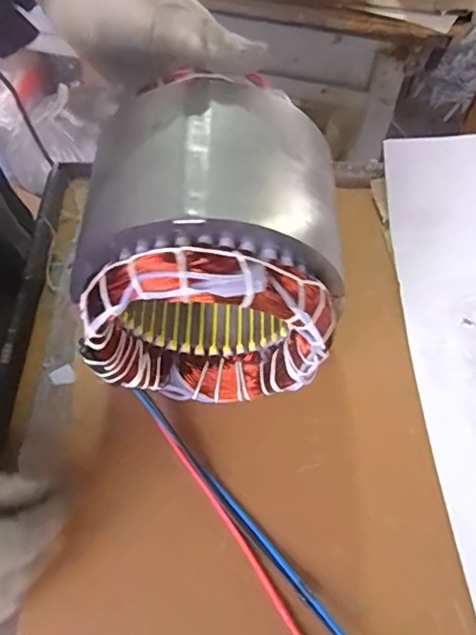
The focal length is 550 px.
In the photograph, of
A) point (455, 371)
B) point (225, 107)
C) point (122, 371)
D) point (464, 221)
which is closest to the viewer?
point (225, 107)

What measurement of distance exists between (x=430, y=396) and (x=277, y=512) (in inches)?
5.24

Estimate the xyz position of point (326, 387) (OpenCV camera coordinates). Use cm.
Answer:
(6.2, 4.9, 38.3)

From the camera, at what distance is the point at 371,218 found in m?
0.461

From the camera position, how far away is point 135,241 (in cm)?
28.2

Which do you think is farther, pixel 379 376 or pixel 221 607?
pixel 379 376

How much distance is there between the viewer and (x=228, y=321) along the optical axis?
1.222 feet

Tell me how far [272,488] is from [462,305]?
199mm

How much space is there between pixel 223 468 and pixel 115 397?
89 millimetres

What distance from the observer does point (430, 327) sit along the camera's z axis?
40.5 cm

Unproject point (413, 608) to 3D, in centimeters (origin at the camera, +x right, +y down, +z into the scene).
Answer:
(9.9, 16.4, 30.7)

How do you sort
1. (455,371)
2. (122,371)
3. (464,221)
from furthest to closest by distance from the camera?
(464,221) > (455,371) > (122,371)

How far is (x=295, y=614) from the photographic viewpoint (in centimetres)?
30.9

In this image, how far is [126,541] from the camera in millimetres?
333

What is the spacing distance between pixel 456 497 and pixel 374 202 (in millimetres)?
246

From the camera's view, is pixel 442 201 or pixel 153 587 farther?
pixel 442 201

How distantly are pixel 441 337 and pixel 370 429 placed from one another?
0.093 metres

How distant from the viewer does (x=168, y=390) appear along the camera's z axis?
0.356 metres

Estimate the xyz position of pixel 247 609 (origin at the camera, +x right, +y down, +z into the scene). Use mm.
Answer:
(6, 165, 311)

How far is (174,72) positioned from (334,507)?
280mm

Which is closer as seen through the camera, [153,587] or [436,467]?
[153,587]

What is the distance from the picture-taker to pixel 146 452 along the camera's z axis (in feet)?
1.180

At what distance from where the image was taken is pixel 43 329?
0.407 metres
